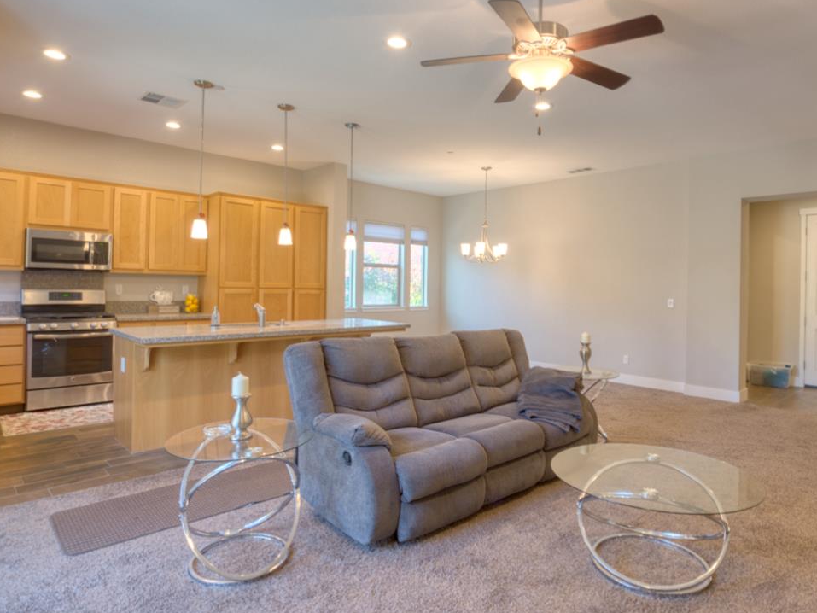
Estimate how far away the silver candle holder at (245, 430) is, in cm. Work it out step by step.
Edge pixels: (235, 397), (251, 458)
True size ~ 29.8 cm
Size in the image = sqrt((251 - 235)**2 + (458 - 397)**2) = 63 px
Focal length ~ 500 px
Distance = focal length * true size / size in the image = 500 * 29.8 / 63 = 236.5 cm
